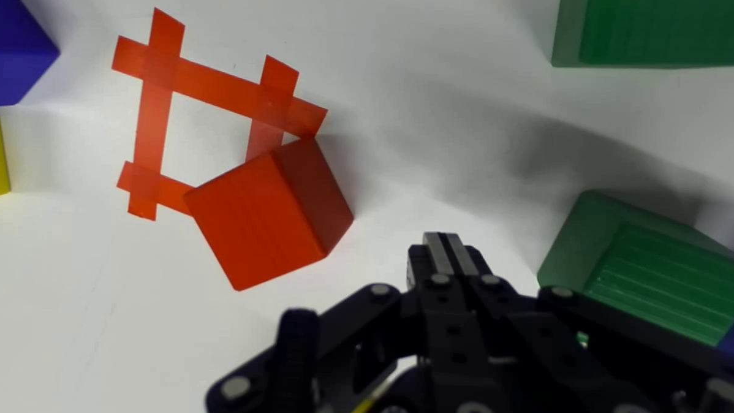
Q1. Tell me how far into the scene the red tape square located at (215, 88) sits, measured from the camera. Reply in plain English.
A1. It's 0.214 metres away.

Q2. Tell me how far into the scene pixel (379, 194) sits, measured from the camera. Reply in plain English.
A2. It's 0.213 metres away.

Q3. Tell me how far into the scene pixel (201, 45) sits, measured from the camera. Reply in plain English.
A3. It's 0.210 metres away.

